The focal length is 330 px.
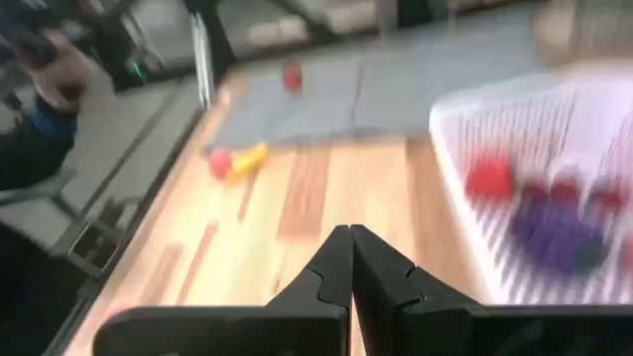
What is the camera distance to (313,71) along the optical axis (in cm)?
54.7

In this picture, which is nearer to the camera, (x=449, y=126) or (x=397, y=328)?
(x=397, y=328)

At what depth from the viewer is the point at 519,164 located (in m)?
0.300

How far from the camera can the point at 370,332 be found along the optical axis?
0.263 ft

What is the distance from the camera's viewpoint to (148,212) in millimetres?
407

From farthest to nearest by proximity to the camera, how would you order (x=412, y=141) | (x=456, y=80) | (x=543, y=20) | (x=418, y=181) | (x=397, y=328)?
(x=543, y=20) → (x=456, y=80) → (x=412, y=141) → (x=418, y=181) → (x=397, y=328)

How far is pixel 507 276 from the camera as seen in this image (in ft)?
0.792

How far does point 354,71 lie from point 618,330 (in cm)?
51.1

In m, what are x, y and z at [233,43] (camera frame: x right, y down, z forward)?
(-0.161, -0.261, 0.637)

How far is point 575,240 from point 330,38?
499 mm

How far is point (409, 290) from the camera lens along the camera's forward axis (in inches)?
2.47

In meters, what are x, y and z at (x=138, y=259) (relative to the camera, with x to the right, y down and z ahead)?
(-0.195, 0.090, 0.355)

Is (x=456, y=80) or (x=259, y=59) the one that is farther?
(x=259, y=59)

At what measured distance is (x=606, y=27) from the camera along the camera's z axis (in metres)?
0.378

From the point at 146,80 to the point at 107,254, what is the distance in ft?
1.585

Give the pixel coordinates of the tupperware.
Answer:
[559,169]

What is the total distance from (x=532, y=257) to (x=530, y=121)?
0.118 metres

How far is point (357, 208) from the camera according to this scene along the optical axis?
328 mm
